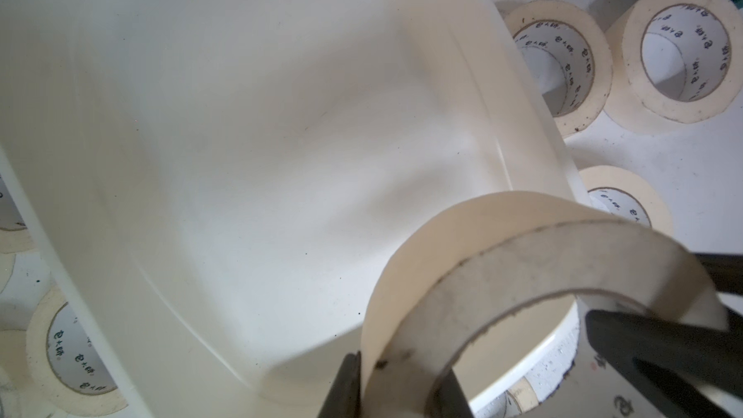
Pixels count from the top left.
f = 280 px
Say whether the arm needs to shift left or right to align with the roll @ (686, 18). Right.
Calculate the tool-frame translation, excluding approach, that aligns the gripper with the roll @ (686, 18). Right: 26.5 cm; up: 12.1 cm.
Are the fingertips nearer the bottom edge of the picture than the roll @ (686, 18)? Yes.
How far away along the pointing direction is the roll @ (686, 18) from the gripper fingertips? 23.7 cm.
